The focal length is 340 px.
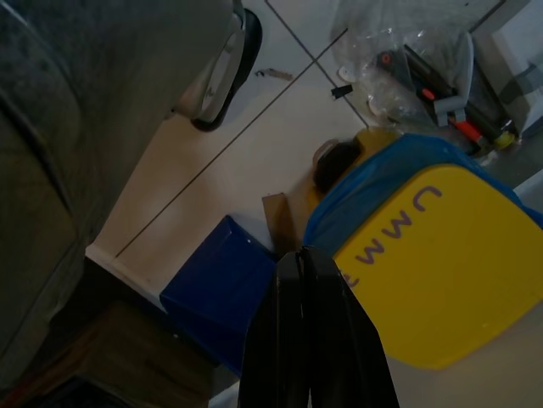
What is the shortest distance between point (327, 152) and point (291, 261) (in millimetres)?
574

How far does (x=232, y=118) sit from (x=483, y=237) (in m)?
0.441

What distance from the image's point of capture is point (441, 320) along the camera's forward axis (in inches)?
17.62

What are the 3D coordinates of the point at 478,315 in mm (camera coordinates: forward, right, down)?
(443, 270, 154)

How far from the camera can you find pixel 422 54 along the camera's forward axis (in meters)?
0.561

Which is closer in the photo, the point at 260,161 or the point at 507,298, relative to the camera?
the point at 507,298

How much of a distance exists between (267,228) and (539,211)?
1.554 feet

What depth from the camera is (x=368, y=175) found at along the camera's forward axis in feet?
1.468

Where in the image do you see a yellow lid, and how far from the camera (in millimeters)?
(441,272), 415 millimeters

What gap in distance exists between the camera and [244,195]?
70.2 cm

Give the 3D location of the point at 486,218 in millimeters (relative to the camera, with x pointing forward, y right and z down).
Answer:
(384, 243, 25)

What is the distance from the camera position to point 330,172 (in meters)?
0.643

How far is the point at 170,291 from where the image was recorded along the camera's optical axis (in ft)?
2.634

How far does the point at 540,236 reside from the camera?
391mm

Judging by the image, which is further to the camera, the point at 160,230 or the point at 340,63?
the point at 160,230

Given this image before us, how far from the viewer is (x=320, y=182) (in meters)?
0.657

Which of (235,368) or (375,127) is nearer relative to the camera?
(375,127)

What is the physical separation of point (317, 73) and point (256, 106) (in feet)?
0.399
